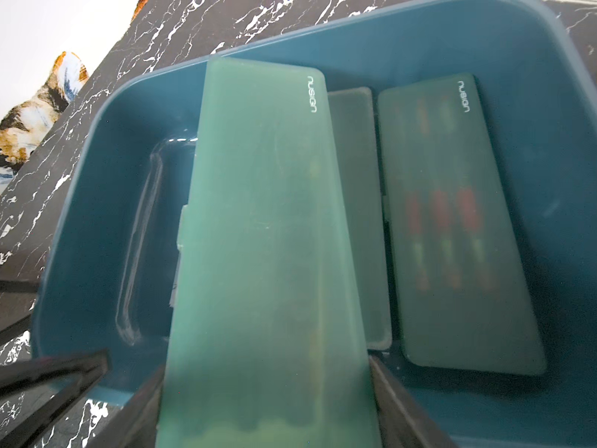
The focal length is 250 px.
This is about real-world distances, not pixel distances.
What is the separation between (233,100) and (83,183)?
6.43 inches

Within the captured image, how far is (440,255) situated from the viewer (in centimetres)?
16.4

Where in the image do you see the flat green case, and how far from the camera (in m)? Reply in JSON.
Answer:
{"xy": [462, 232], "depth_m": 0.165}

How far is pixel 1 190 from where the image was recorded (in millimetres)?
392

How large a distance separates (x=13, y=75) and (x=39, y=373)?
1.604 ft

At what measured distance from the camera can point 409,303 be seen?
16.1 cm

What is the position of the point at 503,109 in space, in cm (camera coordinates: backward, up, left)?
(-17.2, 6.7, -12.8)

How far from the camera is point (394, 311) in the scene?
168mm

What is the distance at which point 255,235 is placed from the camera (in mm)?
107

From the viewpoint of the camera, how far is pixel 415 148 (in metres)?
0.19

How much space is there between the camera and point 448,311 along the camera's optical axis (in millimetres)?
155

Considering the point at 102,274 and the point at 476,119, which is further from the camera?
the point at 102,274

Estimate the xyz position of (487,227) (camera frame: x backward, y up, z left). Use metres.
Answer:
(-0.163, -0.002, -0.113)

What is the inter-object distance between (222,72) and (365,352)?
0.492 feet

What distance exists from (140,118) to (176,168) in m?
0.06

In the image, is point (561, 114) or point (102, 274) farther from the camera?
point (102, 274)

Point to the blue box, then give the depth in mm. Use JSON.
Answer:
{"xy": [567, 193], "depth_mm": 133}

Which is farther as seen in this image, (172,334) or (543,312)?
(543,312)

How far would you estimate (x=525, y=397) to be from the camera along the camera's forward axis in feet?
0.45
